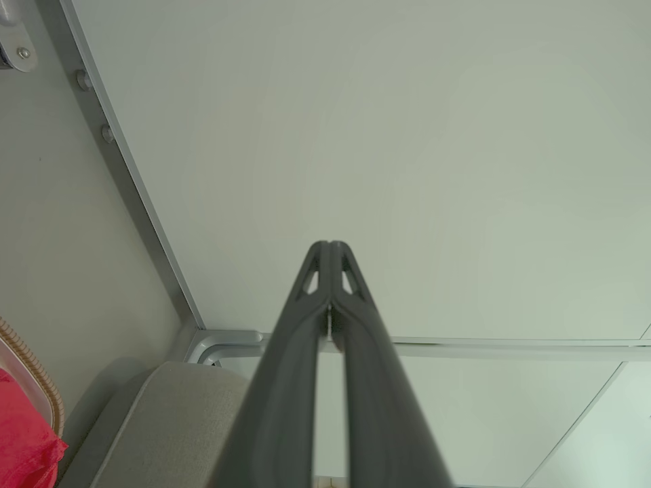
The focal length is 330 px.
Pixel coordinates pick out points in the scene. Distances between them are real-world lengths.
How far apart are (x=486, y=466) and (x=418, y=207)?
1.191 metres

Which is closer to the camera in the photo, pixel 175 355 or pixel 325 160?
pixel 325 160

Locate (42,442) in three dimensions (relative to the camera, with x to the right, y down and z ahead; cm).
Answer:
(-31.4, 22.2, 34.7)

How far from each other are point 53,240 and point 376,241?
586mm

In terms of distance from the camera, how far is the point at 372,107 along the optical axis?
0.523 metres

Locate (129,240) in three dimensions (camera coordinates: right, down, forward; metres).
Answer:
(-0.440, -0.007, 0.726)

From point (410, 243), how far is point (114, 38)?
2.079 feet

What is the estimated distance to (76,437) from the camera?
57.6 centimetres

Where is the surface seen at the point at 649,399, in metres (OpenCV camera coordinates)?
(0.900, 0.434, 0.881)

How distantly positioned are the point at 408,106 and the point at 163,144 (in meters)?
0.442

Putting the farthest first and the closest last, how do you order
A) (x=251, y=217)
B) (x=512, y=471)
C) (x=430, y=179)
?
1. (x=512, y=471)
2. (x=251, y=217)
3. (x=430, y=179)

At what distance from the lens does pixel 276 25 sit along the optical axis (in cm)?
46.4

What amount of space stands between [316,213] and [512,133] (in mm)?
365

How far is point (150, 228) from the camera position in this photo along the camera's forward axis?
0.797m

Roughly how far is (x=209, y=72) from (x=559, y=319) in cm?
88.2

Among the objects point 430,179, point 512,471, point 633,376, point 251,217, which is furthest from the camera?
point 512,471

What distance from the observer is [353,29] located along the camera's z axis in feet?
1.505

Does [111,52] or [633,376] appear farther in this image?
[633,376]

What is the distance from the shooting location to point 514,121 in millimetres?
502

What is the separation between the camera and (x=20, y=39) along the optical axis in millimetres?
392

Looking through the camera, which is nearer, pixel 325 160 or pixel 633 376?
pixel 325 160

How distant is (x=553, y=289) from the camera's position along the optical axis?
0.693 metres

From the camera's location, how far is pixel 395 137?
21.58 inches
